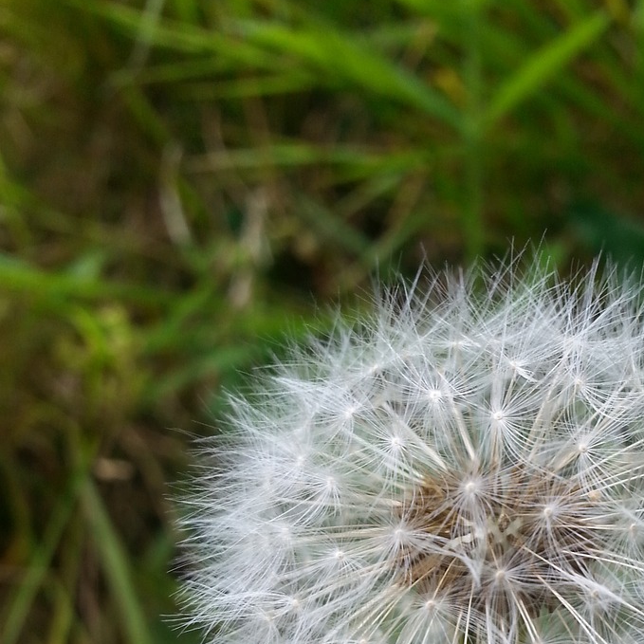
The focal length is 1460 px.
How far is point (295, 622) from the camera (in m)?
0.116
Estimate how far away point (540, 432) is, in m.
0.115
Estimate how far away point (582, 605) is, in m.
0.111
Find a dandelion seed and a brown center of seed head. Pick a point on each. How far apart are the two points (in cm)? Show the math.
Dandelion seed: at (498, 551), depth ≈ 11.1 cm
Brown center of seed head: at (497, 538), depth ≈ 11.1 cm
Difference in the image plane ≈ 0.1 cm
Depth difference = 11.1 - 11.1 = 0.0 cm
Straight-line distance = √(difference in the image plane² + depth difference²) = √(0.1² + 0.0²) = 0.1 cm
